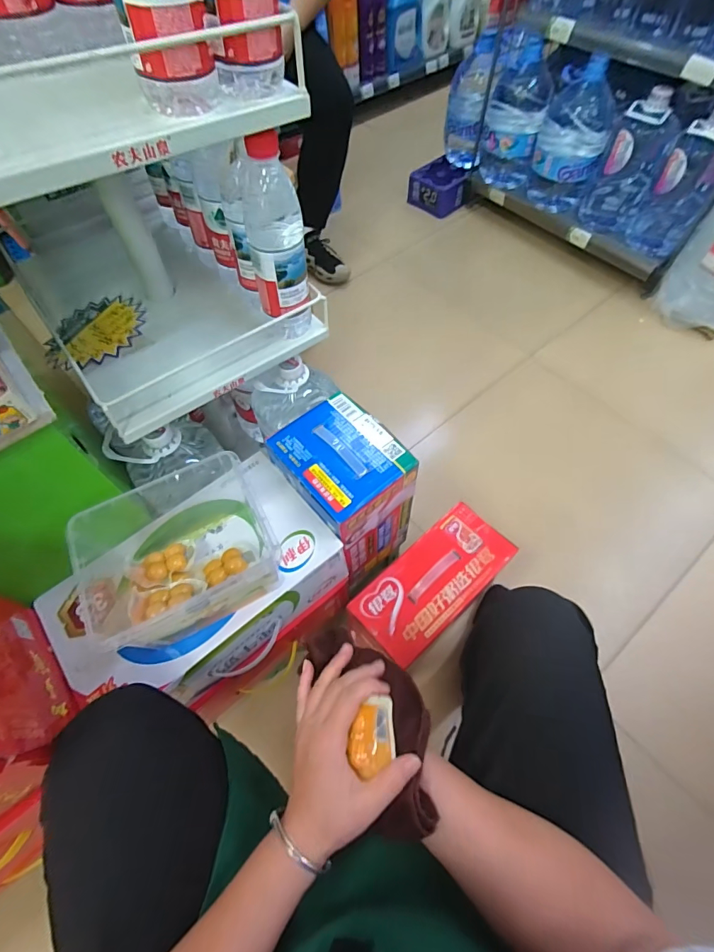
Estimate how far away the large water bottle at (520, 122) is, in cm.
138.6
